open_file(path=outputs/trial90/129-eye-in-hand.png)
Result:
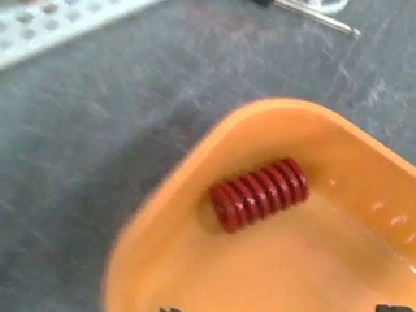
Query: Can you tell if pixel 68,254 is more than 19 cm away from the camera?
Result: yes
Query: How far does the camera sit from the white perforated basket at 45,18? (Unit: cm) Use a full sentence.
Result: From the lens, the white perforated basket at 45,18 is about 32.2 cm away.
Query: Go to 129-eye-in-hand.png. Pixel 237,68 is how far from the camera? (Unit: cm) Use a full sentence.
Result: The distance from the camera to pixel 237,68 is 36.6 cm.
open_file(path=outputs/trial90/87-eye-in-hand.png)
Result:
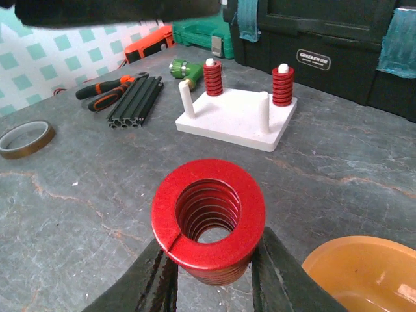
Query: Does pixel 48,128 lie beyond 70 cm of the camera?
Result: no
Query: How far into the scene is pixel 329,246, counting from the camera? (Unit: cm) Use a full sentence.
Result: Seen from the camera, pixel 329,246 lies at a depth of 16.5 cm.
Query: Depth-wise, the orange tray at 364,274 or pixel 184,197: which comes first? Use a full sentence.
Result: Of the orange tray at 364,274 and pixel 184,197, the shallower in depth is pixel 184,197.
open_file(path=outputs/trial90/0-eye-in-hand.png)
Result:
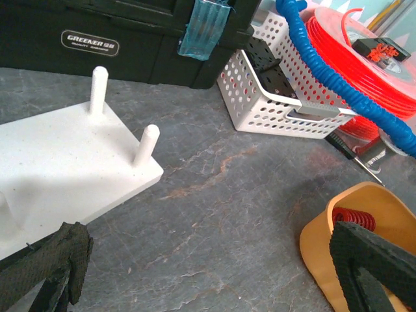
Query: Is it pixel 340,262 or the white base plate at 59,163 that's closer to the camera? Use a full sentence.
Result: Looking at pixel 340,262 and the white base plate at 59,163, the camera sits closer to pixel 340,262.
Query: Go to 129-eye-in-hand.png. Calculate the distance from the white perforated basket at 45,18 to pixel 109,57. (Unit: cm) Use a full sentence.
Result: The 3D distance between the white perforated basket at 45,18 and pixel 109,57 comes to 4.8 cm.
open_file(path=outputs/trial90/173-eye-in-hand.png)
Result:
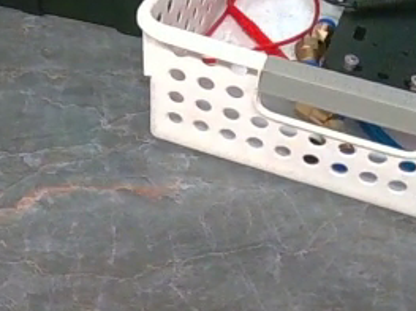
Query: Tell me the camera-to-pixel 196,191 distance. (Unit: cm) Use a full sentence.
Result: Measured from the camera, pixel 196,191 is 31.7 cm away.
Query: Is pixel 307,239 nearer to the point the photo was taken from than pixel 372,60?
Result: yes
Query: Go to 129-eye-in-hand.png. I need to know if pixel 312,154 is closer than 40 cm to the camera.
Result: yes
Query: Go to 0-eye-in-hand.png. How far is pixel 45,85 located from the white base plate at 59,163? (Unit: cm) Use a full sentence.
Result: A straight line from pixel 45,85 to the white base plate at 59,163 would be 12.6 cm long.
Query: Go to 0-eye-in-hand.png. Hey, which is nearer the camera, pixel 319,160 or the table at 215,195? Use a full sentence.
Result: In the depth comparison of pixel 319,160 and the table at 215,195, the closer one is the table at 215,195.
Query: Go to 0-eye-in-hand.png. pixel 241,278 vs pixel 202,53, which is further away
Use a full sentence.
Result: Of the two, pixel 241,278 and pixel 202,53, the farther is pixel 202,53.
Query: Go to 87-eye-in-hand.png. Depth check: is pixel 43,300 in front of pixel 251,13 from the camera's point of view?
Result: yes
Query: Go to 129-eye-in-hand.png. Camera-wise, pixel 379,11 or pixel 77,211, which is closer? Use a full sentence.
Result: Out of pixel 379,11 and pixel 77,211, closest to the camera is pixel 77,211.
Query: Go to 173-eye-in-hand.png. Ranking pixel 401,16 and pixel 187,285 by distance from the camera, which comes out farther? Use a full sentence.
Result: Of pixel 401,16 and pixel 187,285, the one with the larger depth is pixel 401,16.
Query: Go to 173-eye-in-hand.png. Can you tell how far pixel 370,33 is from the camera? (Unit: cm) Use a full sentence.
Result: The depth of pixel 370,33 is 37.6 cm.
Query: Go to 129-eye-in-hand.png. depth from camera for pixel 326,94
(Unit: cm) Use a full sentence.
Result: Along the camera's viewing axis, pixel 326,94 is 36.7 cm out.
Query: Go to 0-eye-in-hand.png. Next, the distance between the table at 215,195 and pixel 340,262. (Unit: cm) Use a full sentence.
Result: Measured in 3D, the distance from the table at 215,195 to pixel 340,262 is 21.4 cm.
